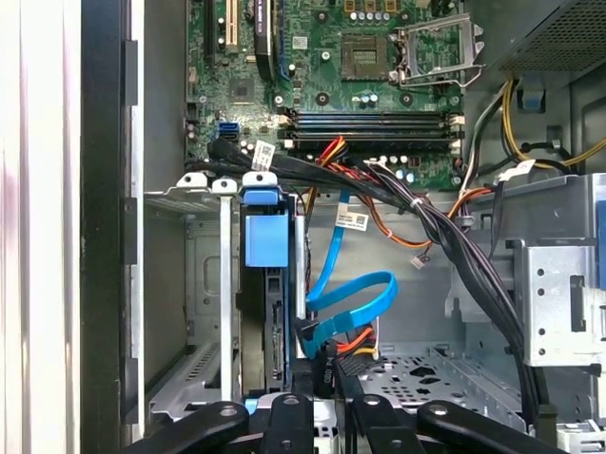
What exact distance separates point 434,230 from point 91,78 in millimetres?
224

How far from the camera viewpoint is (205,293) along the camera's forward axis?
0.341 meters

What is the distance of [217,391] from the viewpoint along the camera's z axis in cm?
21.6

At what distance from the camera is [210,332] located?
0.338m

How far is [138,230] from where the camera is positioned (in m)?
0.179

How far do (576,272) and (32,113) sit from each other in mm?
439

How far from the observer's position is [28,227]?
1.129 ft

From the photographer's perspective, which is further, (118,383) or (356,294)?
(356,294)

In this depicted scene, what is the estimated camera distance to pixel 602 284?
0.186m

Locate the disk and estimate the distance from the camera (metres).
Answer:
[265, 244], 0.190 metres

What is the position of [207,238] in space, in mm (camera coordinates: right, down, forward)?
(-86, 11, 342)

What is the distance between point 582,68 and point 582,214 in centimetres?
18.9

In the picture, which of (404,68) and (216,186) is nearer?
(216,186)

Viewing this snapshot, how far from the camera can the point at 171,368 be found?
0.848ft

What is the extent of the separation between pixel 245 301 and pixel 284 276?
24 millimetres

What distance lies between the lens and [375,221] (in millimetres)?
318

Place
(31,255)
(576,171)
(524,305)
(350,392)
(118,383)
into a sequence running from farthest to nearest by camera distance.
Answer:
(31,255) > (576,171) > (524,305) > (118,383) > (350,392)

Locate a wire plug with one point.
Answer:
[321,360]

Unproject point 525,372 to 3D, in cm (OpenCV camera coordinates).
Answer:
(12.5, 8.2, 20.9)
